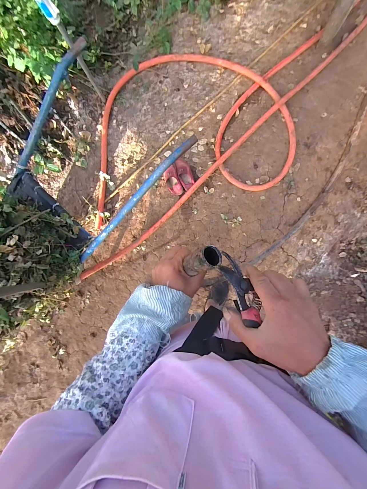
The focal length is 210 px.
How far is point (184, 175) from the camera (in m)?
1.178
